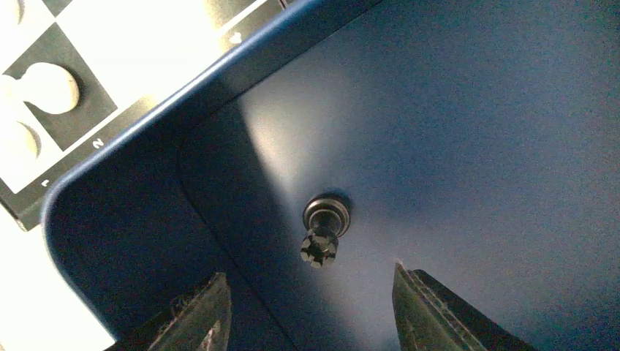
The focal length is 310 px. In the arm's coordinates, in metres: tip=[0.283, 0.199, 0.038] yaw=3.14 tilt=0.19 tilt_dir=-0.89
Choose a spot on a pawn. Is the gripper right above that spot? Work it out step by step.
Pawn: at (46, 87)
Where the gripper would land: (328, 240)
Gap right in the image ≈ -0.090 m
Gap up in the image ≈ 0.061 m
Image right, in the arm's axes = (cos(yaw), sin(yaw)) = (cos(3.14), sin(3.14)) = (-1.000, 0.002)
Image up, in the arm's axes = (-sin(yaw), cos(yaw)) = (-0.002, -1.000)
Move = gap right · image right + gap up · image up = -0.090 · (-1.000, 0.002) + 0.061 · (-0.002, -1.000) = (0.090, -0.061) m
New position = tip + move = (0.283, 0.199) + (0.090, -0.061) = (0.373, 0.138) m
Length of the move = √(0.090² + (-0.061)²) = 0.109 m
Lined up (within 0.02 m)? 0.109 ≥ 0.02, so no
